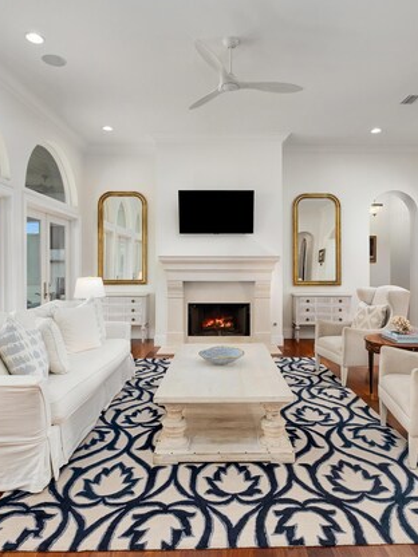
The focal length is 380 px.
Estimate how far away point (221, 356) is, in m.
2.908
